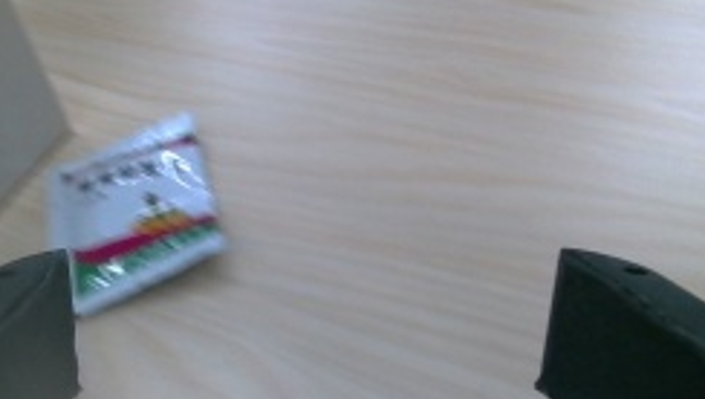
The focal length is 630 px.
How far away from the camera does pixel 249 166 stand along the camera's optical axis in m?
0.26

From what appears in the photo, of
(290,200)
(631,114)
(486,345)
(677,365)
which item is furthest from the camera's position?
(631,114)

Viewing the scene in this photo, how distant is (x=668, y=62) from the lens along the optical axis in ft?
0.95

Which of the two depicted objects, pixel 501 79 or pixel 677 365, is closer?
pixel 677 365

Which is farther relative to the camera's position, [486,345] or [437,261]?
[437,261]

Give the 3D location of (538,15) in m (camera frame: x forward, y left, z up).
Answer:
(0.315, -0.085, 0.085)

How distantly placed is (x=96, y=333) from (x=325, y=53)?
170 mm

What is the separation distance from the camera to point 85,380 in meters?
0.20

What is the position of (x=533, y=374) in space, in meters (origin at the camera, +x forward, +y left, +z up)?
(0.200, -0.054, -0.054)

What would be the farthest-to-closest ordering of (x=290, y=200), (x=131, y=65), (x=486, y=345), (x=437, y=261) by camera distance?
(x=131, y=65) → (x=290, y=200) → (x=437, y=261) → (x=486, y=345)

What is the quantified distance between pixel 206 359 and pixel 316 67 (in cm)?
15.4

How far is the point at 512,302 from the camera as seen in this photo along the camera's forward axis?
0.22 metres

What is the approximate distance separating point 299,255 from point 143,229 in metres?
0.06

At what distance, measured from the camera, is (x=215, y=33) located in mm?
323

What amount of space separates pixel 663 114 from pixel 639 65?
0.100ft

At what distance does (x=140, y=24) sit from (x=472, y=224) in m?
0.21

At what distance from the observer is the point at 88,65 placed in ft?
1.02

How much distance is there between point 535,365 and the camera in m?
0.20

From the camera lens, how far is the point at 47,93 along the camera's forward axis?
256 mm

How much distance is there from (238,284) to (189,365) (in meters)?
0.04

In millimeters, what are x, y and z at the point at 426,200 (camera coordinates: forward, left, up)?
(245, -27, -1)

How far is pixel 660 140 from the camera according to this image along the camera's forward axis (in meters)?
0.26
